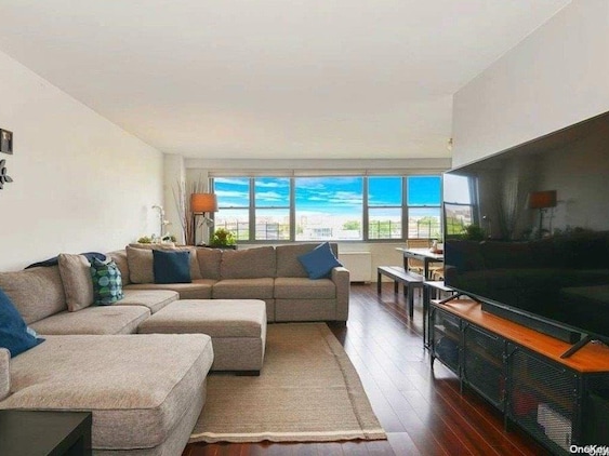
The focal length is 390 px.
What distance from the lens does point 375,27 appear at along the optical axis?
8.10 feet

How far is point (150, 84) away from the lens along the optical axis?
3428mm

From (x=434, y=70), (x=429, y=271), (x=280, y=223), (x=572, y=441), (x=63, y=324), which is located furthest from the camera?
(x=280, y=223)

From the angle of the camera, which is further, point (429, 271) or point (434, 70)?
point (429, 271)

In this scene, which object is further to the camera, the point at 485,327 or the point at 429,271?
the point at 429,271

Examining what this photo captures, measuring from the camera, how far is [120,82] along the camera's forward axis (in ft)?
11.1

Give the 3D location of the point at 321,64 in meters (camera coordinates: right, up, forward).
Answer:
(0.13, 1.26, 3.01)

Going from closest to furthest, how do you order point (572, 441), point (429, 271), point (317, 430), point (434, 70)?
point (572, 441) → point (317, 430) → point (434, 70) → point (429, 271)

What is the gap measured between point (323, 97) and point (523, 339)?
2.73 meters

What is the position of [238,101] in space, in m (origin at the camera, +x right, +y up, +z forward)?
(-0.66, 1.27, 3.90)

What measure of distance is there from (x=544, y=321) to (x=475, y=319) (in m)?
0.47

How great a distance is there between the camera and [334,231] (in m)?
7.62

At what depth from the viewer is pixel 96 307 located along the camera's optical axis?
3.18 meters

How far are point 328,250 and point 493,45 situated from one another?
291 cm

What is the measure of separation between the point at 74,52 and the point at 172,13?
3.39 ft

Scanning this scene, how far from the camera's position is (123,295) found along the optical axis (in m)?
3.65

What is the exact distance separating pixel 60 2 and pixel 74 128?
1.94m

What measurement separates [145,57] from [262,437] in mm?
2694

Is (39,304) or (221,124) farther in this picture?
(221,124)

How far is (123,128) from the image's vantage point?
5002 mm

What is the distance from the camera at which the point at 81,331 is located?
253 centimetres

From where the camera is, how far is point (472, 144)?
335cm

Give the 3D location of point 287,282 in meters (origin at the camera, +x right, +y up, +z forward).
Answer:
(-0.20, -0.64, 4.54)
